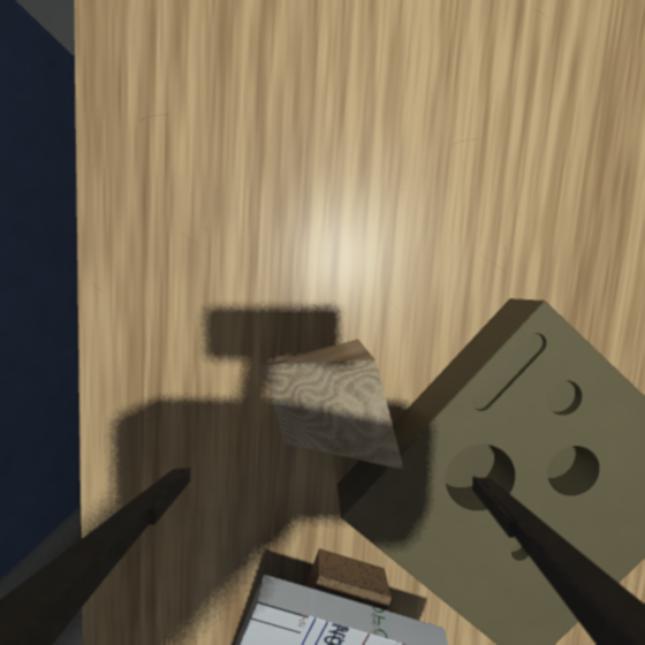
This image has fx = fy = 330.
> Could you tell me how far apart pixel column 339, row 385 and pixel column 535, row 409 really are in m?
0.116 meters.
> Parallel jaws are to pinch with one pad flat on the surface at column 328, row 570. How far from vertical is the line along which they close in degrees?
90 degrees.
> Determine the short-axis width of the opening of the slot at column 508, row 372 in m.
0.013 meters.
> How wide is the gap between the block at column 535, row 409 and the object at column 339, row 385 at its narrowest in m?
0.010 meters.
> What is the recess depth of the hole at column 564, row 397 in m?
0.005 meters.
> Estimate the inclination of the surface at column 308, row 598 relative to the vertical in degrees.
12 degrees.
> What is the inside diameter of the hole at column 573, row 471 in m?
0.031 meters.
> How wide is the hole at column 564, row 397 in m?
0.021 meters.
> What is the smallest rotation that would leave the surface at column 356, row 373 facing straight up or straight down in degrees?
44 degrees.
